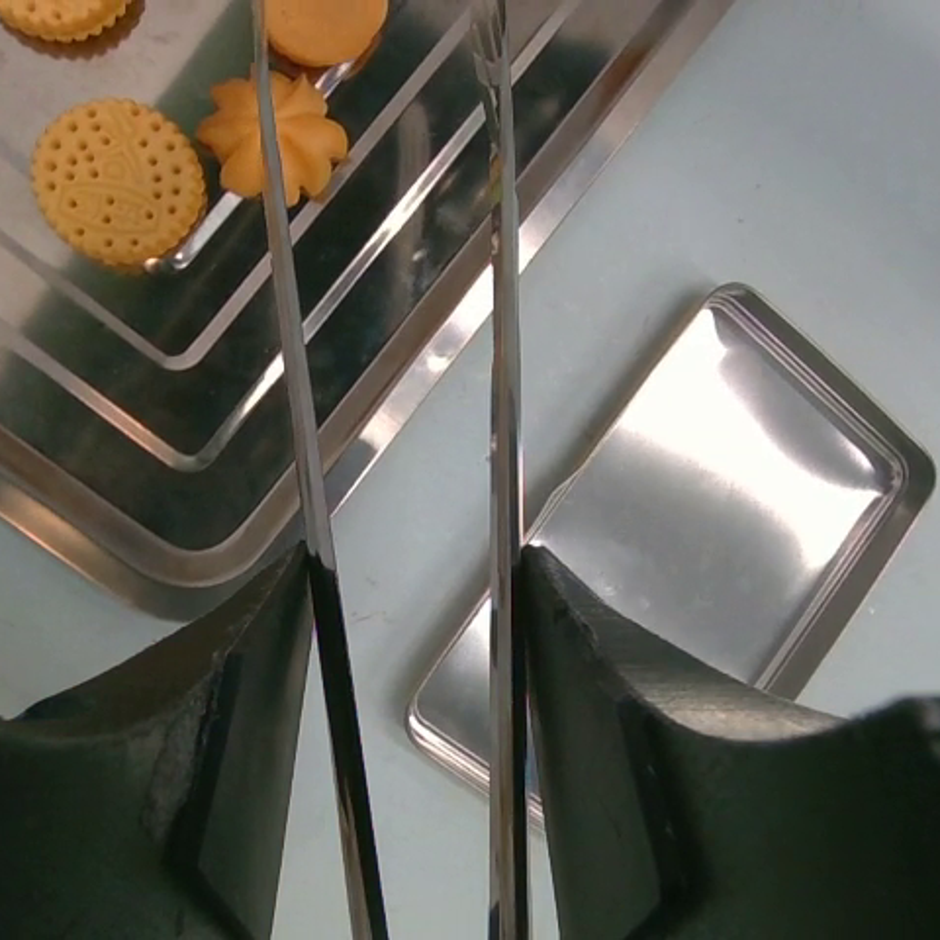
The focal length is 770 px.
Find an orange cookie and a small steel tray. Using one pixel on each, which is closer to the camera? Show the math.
Orange cookie: at (118, 175), depth ≈ 22.5 cm
Small steel tray: at (741, 504), depth ≈ 28.0 cm
Comparison: 22.5 < 28.0
Answer: orange cookie
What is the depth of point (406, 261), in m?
0.253
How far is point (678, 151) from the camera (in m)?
0.268
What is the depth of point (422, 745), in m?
0.262
